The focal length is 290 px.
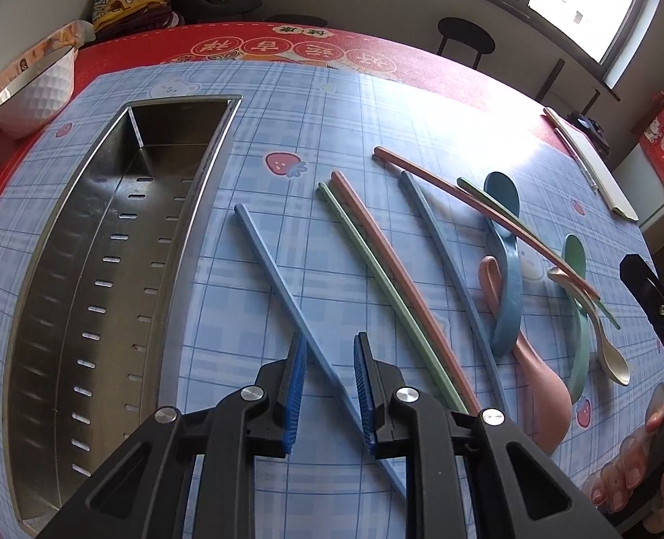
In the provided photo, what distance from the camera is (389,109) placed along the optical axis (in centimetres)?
24.9

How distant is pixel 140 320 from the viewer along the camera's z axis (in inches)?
4.88

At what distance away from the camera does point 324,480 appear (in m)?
0.107

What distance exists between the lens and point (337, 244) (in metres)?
0.166

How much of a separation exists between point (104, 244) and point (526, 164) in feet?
1.333

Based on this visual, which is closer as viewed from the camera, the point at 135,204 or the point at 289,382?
the point at 289,382

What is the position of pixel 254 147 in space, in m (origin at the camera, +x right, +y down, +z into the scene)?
(-0.057, -0.090, 0.192)

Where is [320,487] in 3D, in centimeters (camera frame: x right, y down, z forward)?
(-0.5, 10.2, 10.5)

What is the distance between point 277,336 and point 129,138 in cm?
18.0

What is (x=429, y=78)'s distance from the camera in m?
0.319

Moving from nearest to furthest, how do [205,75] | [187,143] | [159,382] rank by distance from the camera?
[159,382]
[187,143]
[205,75]

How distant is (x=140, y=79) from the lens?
0.227 metres

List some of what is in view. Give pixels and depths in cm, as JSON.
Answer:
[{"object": "long light-blue plastic chopstick", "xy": [283, 292], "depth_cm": 14.3}]

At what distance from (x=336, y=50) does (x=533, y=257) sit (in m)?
0.352

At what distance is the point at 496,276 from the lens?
0.529ft

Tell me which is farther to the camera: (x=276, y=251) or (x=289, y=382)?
(x=276, y=251)

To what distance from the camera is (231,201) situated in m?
0.167

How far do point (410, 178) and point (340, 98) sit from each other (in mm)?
122
